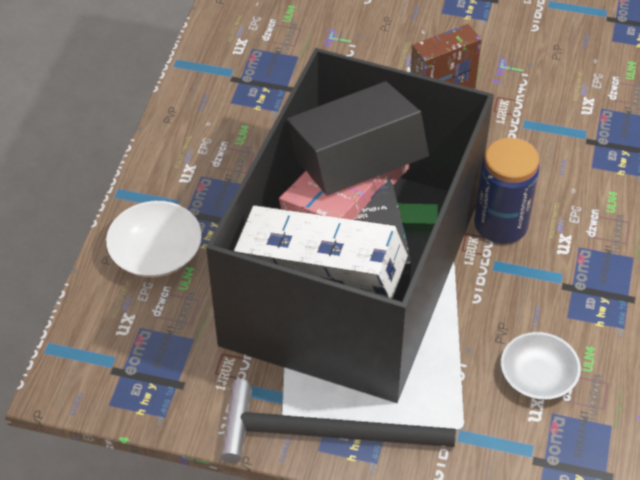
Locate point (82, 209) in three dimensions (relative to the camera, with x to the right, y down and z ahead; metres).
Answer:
(-0.498, -0.064, 2.761)

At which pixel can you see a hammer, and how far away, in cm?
(317, 427), 169.8 cm

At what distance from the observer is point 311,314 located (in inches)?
65.21

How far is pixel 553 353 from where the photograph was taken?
1.786 metres

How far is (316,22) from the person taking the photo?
2207 millimetres

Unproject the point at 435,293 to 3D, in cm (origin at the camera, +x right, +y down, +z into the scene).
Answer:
(15.7, 7.3, 179.3)

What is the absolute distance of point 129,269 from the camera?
1.845m

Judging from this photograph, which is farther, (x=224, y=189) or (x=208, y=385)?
(x=224, y=189)

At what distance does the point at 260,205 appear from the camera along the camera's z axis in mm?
1787

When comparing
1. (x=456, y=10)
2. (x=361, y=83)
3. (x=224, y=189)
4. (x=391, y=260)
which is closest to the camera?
(x=391, y=260)

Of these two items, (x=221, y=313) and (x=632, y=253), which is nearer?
(x=221, y=313)

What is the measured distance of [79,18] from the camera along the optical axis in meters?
3.126

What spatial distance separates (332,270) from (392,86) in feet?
1.122

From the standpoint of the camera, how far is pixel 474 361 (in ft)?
5.866

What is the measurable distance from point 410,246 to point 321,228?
0.281 metres

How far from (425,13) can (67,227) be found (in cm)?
93.8

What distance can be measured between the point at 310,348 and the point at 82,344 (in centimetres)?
32.6

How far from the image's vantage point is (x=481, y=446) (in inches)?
67.20
